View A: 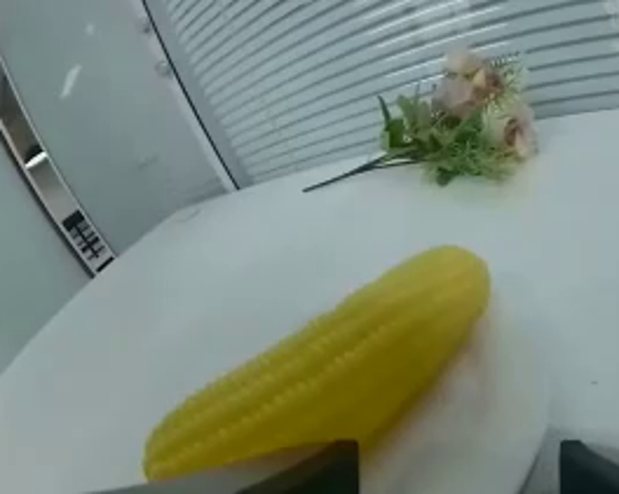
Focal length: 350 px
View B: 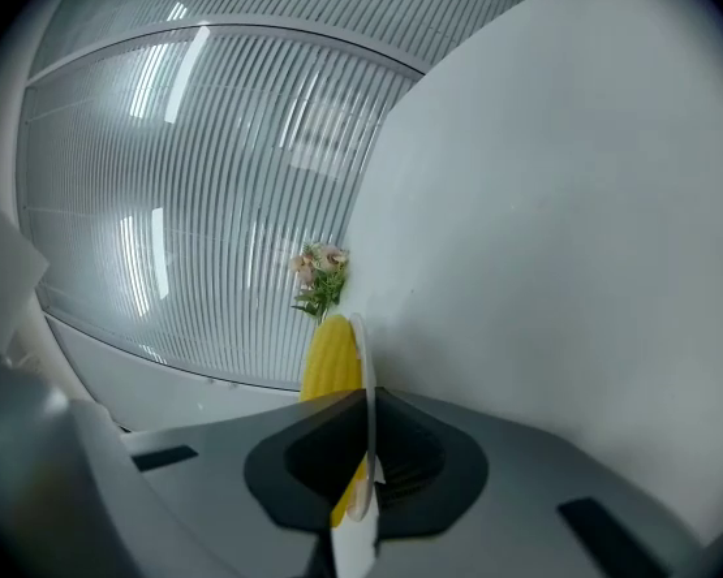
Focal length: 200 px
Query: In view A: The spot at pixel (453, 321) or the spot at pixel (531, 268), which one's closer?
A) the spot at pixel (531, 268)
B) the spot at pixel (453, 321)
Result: B) the spot at pixel (453, 321)
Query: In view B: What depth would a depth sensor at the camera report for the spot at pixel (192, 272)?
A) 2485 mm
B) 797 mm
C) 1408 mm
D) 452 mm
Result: D) 452 mm
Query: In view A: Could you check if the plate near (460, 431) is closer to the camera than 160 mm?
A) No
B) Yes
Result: B) Yes
